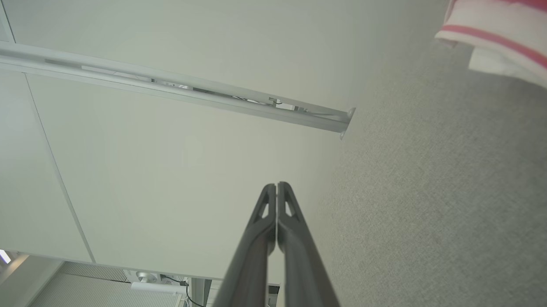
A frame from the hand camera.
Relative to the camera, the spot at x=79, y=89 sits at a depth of 0.589 meters.
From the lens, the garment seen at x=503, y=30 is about 0.100 meters away.
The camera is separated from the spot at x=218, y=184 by 0.780 meters.
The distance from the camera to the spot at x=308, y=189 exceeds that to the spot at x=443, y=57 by 0.631 meters.
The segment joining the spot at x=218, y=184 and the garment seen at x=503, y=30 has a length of 0.769 meters.
